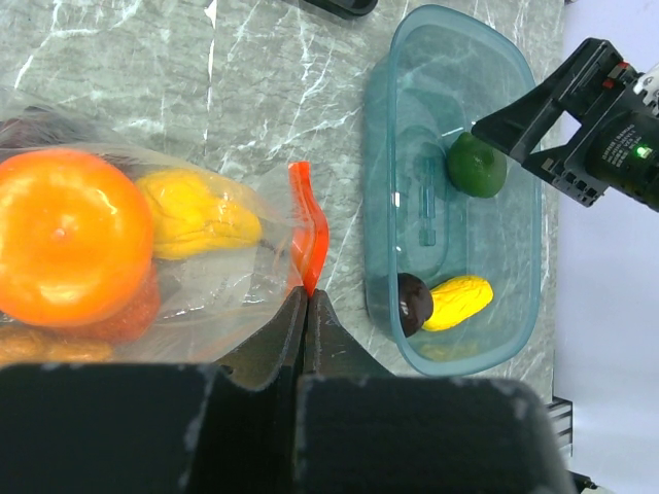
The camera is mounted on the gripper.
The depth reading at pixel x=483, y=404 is 0.032 m.
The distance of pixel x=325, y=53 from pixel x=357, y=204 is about 0.156 m.
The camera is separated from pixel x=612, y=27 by 0.665 m.
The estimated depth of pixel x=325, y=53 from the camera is 0.405 m.
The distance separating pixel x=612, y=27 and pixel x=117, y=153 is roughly 0.791 m.
